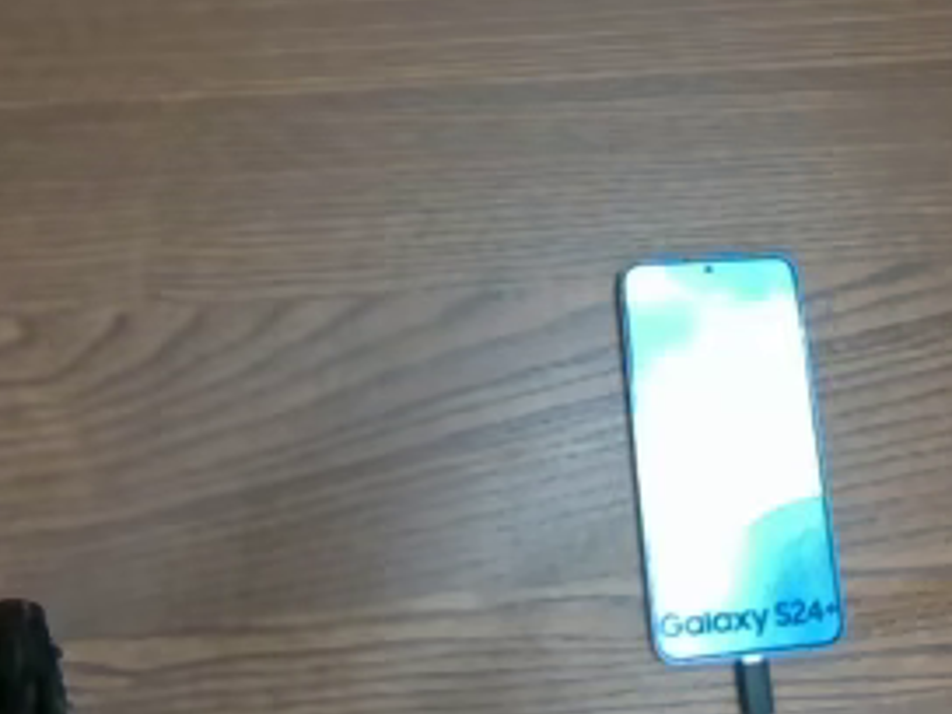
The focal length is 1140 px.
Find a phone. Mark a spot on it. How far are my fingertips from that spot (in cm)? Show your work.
Where the fingertips would meet: at (600, 664), depth ≈ 9.5 cm
Phone: at (729, 467), depth ≈ 45.3 cm
Forward = object depth − fingertip depth = 45.3 − 9.5 = 35.8 cm
Right of the fingertips ≈ 4.8 cm
Down from the fingertips ≈ 4.8 cm
Distance = √(forward² + right² + down²) = √(35.8² + 4.8² + 4.8²) = 36.4 cm
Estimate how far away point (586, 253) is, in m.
0.477
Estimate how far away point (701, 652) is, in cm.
43.2
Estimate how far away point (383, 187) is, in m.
0.473
